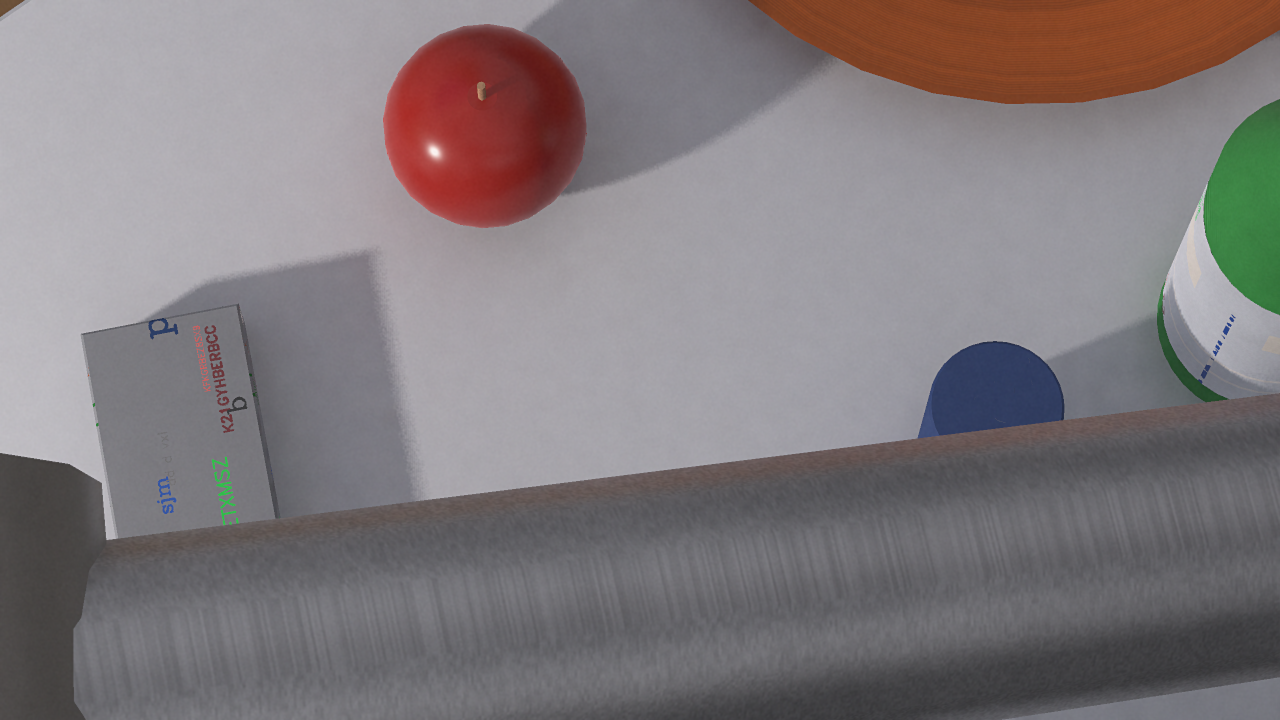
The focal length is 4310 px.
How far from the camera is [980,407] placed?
1275 mm

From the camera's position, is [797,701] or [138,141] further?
[138,141]

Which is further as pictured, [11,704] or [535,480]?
[535,480]

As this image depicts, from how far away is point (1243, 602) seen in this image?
1019mm

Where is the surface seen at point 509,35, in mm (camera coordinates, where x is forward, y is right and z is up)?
(1319, -40, 99)

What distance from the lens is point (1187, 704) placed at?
1315mm

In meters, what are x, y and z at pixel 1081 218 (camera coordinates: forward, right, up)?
(1.356, 0.139, 0.045)

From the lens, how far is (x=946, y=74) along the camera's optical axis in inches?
53.00

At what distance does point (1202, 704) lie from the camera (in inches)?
51.79

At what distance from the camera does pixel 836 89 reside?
1.367 m

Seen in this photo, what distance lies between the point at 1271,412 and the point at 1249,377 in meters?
0.255

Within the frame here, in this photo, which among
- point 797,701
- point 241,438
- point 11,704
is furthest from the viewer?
point 241,438

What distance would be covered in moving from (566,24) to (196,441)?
183 mm

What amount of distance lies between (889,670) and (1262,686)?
0.356m

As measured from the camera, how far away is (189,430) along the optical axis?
1.313 metres

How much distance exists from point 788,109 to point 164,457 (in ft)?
0.745

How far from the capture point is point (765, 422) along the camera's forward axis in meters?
1.338

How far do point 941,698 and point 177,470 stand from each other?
1.240 feet

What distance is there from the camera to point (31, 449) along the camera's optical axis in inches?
52.56

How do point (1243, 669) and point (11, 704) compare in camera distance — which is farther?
point (1243, 669)

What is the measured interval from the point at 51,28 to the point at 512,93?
16.4 cm

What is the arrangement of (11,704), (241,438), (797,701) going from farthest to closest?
(241,438) → (797,701) → (11,704)

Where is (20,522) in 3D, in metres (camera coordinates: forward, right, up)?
(0.914, -0.132, -0.034)
